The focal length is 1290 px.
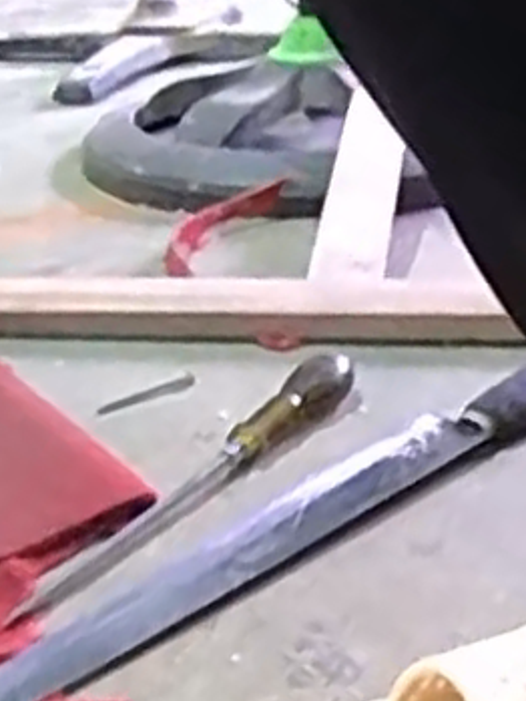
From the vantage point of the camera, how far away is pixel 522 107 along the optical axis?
309 millimetres

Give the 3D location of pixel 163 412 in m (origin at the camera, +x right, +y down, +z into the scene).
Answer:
(-0.061, 0.038, 0.780)

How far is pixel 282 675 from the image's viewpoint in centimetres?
53.6

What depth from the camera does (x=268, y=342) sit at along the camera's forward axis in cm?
84.3

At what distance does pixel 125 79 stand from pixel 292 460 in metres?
0.992

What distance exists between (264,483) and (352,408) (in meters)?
0.096

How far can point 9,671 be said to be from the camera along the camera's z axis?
0.540 meters

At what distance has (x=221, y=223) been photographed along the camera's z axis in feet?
3.464

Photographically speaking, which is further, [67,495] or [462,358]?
[462,358]

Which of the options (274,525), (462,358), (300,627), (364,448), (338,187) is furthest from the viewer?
(338,187)

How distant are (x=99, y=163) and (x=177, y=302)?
0.405 metres

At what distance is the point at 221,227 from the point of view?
41.46 inches

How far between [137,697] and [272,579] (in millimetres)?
102

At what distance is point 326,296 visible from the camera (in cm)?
87.4

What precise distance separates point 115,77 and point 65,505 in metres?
1.036

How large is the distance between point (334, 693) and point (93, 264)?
1.827 ft

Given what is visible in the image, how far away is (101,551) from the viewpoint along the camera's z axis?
0.621m

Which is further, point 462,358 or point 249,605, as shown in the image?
point 462,358

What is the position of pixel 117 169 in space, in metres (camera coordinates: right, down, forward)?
(-0.139, -0.172, 1.234)

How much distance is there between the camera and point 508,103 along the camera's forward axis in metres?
0.308

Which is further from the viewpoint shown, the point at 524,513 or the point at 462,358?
the point at 462,358

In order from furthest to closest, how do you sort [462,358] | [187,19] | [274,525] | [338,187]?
[187,19], [338,187], [462,358], [274,525]

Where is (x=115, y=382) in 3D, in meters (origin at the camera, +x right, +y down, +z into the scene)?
(-0.094, 0.021, 0.817)
